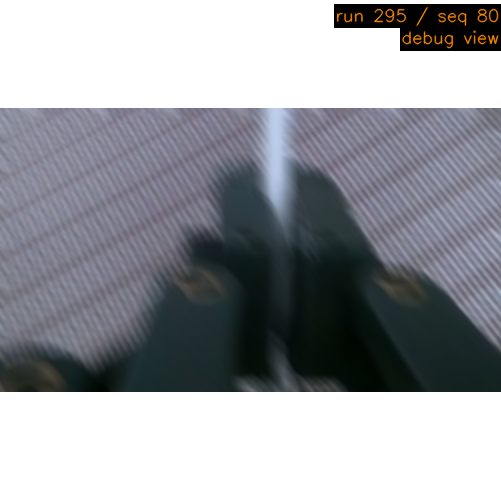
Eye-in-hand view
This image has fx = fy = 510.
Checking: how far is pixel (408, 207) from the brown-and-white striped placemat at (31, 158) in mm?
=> 120 millimetres.
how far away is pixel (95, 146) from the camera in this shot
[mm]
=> 163 millimetres.
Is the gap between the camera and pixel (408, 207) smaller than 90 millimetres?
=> No.
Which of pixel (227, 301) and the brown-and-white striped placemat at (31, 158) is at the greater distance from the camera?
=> The brown-and-white striped placemat at (31, 158).
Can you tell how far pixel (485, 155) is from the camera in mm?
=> 154 millimetres.
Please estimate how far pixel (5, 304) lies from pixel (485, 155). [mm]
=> 150 millimetres.
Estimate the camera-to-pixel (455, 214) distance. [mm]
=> 150 millimetres.
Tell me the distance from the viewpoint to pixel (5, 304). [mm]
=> 150 millimetres.
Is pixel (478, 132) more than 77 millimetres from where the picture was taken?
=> Yes.
